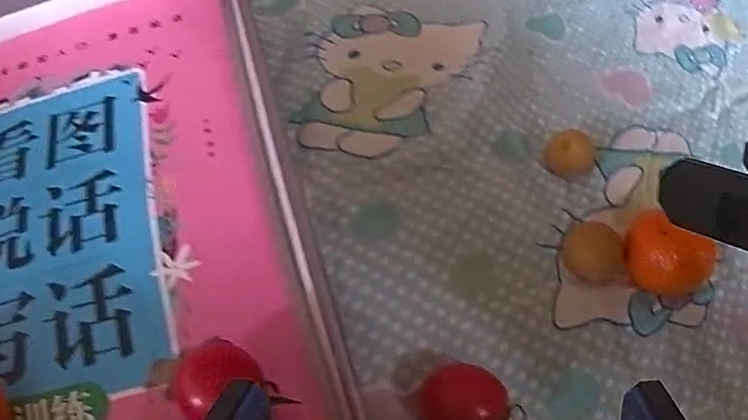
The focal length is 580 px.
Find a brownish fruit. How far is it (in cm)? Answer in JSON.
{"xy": [593, 250], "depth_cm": 24.1}
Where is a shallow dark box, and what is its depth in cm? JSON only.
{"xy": [295, 194], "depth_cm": 20.8}
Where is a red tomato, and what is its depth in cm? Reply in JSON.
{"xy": [464, 403], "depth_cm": 19.5}
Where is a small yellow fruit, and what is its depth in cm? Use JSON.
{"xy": [568, 153], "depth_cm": 27.1}
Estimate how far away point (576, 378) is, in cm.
22.3
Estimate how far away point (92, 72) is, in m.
0.25
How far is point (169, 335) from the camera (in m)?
0.20
